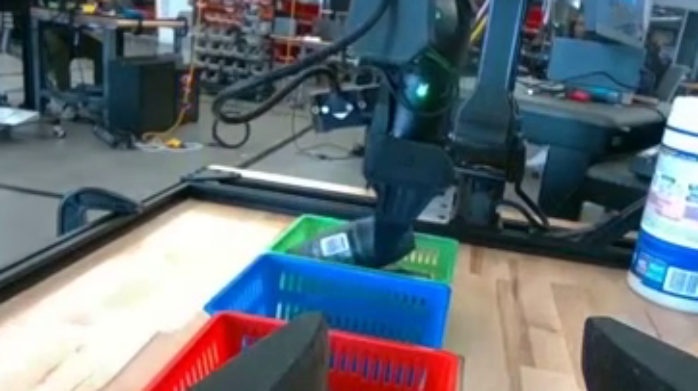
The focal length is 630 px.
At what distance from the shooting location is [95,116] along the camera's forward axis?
132.32 inches

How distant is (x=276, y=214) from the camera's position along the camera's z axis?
27.62 inches

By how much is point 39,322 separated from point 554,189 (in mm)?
669

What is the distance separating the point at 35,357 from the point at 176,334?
8.6 cm

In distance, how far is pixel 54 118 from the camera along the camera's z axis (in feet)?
10.80

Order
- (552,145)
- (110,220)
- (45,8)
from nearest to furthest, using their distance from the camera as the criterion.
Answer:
(110,220)
(552,145)
(45,8)

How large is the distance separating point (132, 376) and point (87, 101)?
323.2 cm

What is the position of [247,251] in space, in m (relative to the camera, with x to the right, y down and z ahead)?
(-0.093, 0.053, 0.590)

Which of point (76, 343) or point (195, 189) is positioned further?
point (195, 189)

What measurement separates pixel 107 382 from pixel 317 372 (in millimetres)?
327

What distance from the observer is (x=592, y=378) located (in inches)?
3.87

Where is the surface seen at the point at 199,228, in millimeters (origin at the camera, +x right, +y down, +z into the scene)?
(-148, 34, 637)

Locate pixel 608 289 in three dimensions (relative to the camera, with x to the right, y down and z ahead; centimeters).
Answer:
(25.0, 9.1, 57.7)

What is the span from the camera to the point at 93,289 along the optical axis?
0.49m

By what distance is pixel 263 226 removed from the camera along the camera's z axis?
0.66m

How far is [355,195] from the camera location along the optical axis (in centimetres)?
75.3

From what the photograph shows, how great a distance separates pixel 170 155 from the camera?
10.661 ft

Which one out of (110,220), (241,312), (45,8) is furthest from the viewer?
(45,8)

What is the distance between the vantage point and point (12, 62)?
3.64 meters

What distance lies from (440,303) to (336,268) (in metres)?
0.08

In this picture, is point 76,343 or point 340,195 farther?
point 340,195

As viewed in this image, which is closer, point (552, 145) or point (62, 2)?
point (552, 145)

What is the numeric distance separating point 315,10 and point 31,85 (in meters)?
1.62
